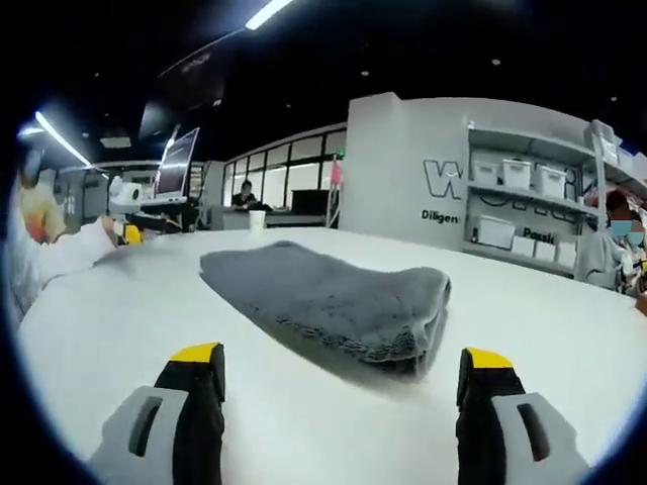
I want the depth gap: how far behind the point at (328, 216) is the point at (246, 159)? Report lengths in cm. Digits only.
252.5

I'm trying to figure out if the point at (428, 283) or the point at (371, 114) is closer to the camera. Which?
point at (428, 283)

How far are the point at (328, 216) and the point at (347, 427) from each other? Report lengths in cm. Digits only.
289.4

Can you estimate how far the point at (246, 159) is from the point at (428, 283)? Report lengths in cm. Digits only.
649.0

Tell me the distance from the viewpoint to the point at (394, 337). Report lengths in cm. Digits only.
13.0

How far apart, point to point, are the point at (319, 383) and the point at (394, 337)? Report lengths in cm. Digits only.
5.9

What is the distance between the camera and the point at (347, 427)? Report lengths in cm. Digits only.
8.8

